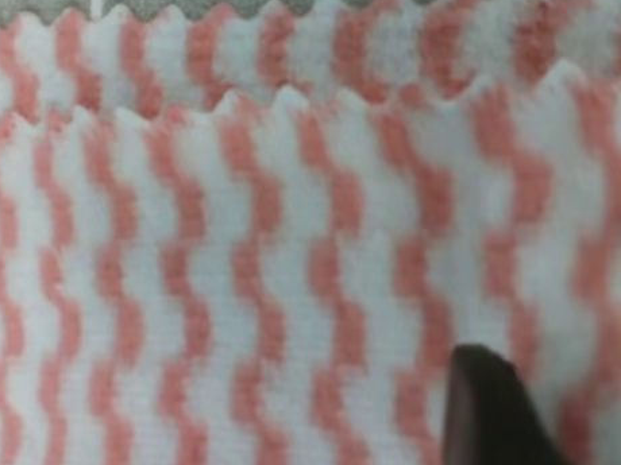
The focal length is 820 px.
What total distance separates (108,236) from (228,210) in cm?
2.7

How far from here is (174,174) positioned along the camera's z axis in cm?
15.0

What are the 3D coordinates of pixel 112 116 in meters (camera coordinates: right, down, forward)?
(-0.038, -0.022, 0.157)

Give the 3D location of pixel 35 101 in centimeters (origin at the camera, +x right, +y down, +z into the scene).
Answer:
(-5.6, -2.7, 16.4)

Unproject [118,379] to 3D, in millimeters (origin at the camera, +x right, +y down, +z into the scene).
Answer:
(-38, 29, 159)

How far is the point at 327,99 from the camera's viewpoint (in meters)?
0.14

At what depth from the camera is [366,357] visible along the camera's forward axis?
142mm

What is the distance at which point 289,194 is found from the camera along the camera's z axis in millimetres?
145

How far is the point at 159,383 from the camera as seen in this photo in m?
0.15

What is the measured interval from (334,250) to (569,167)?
0.134 feet

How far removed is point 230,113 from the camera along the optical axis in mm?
146

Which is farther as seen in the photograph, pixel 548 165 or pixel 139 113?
pixel 139 113

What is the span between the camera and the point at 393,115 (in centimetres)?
14.0

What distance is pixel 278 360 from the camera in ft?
0.48

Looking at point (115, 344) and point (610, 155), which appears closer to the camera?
point (610, 155)

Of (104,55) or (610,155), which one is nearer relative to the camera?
(610,155)

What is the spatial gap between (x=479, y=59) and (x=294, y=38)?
3.2 cm

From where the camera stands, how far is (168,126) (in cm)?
15.0

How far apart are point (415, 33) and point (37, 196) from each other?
0.08 metres

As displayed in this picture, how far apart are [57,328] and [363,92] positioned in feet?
0.26
